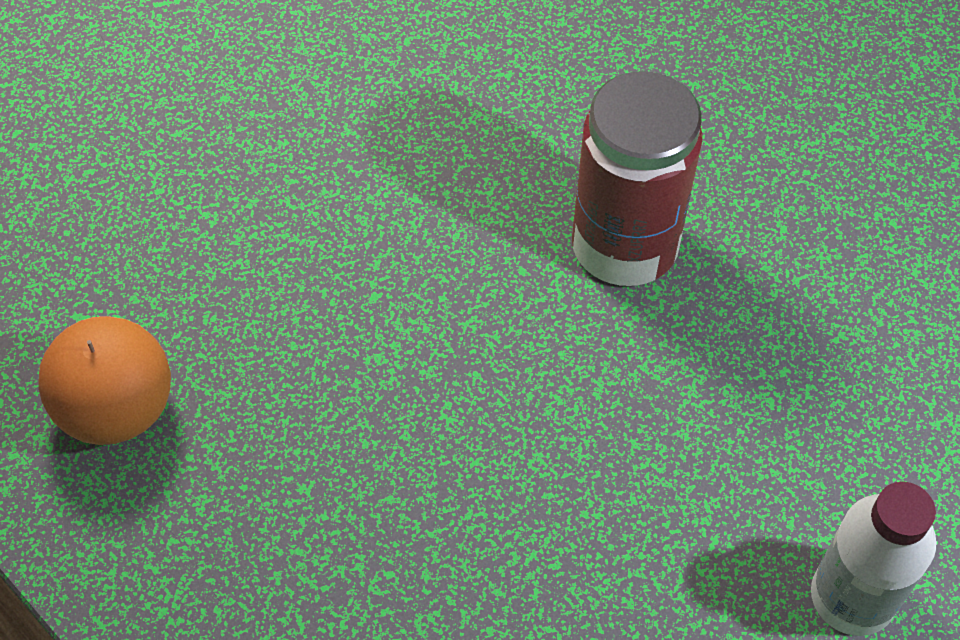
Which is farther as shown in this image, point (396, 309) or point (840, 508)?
point (396, 309)

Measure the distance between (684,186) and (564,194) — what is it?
0.446ft

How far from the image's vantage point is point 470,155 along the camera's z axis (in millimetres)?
1047

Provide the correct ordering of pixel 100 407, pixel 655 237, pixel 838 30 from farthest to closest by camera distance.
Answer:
pixel 838 30, pixel 655 237, pixel 100 407

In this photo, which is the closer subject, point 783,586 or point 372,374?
point 783,586

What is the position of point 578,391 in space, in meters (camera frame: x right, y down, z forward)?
(0.062, 0.045, 0.952)

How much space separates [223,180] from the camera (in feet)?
3.393

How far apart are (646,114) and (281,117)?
0.294 m

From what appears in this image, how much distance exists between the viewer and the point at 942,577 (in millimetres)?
891

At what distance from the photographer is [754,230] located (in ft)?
3.335

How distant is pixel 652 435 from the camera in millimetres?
937

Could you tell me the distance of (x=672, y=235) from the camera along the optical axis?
0.953 m

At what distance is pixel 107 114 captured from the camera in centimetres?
106.3

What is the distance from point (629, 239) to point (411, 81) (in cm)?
23.2

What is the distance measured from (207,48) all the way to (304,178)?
0.138 meters

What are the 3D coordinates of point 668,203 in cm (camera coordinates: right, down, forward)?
(11.3, -7.0, 91.4)

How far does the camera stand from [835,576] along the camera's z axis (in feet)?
2.737
